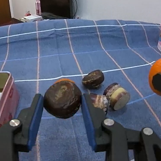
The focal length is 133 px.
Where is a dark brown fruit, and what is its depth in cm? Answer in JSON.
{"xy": [62, 101], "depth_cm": 11.5}
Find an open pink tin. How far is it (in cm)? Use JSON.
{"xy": [9, 89], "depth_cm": 17.8}
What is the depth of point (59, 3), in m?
1.627
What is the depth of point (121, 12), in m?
1.121
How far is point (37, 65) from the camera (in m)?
0.299
